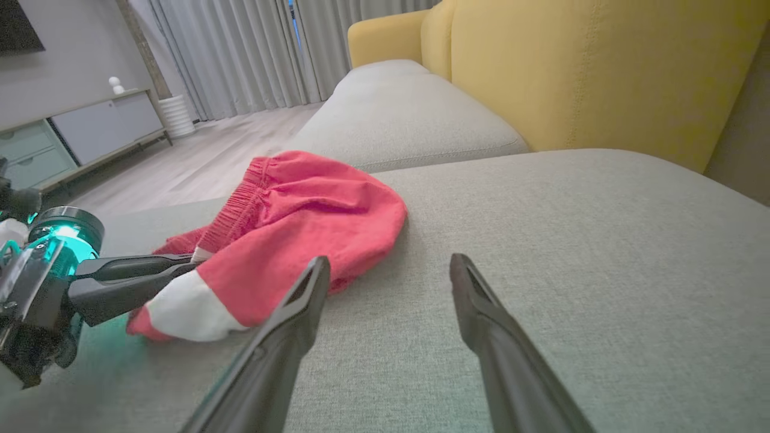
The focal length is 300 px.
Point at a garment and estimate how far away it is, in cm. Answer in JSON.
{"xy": [308, 208], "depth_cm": 23.6}
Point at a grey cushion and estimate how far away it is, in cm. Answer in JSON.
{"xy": [616, 245], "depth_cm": 22.5}
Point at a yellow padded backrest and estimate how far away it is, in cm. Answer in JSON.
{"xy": [613, 74], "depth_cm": 45.1}
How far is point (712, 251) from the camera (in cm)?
21.1
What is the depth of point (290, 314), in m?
0.080
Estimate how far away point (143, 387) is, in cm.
18.0
